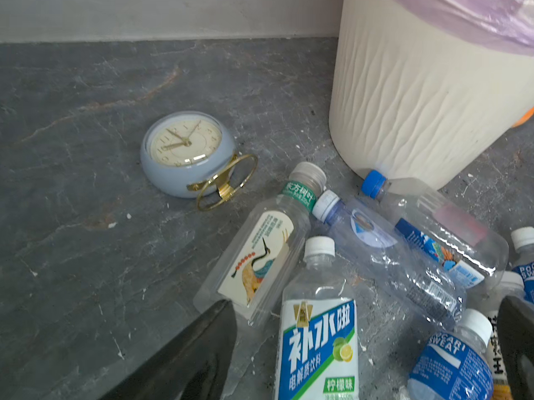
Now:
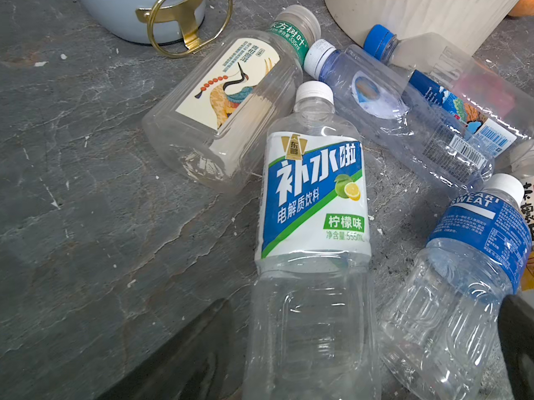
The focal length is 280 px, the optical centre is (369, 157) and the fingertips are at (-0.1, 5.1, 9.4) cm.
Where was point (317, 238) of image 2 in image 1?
out of view
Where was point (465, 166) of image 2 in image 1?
[441, 306]
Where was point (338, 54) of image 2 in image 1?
[339, 204]
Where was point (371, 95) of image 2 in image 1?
[366, 228]
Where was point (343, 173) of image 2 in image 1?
[340, 336]
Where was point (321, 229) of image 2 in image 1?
[321, 393]
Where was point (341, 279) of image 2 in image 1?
out of view
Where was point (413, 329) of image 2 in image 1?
out of view
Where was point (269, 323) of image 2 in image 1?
out of view
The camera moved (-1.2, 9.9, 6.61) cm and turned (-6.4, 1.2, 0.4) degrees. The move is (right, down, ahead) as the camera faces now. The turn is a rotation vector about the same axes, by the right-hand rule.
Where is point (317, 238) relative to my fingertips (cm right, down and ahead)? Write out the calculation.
In image 1: out of view, so can't triangulate
Depth: about 14.7 cm
Right of the camera: about -2.7 cm
Down from the camera: about 4.0 cm
Offset = (right, down, depth) - fingertips = (-2.7, 4.0, 14.7) - (-0.1, 5.1, 9.4) = (-2.6, -1.1, 5.3) cm
Between the fingers? no
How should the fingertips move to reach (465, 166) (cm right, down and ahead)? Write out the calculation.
In image 1: (441, 306)
Lens distortion: small, but non-square pixels can throw off triangulation
Depth: about 21.8 cm
Right of the camera = (x - centre x) * depth / focal length = (465 - 369) * 21.8 / 280 = 7.5 cm
Down from the camera = (y - centre y) * depth / focal length = (166 - 157) * 21.8 / 280 = 0.7 cm
Offset = (right, down, depth) - fingertips = (7.5, 0.7, 21.8) - (-0.1, 5.1, 9.4) = (7.6, -4.4, 12.4) cm
Between the fingers? no
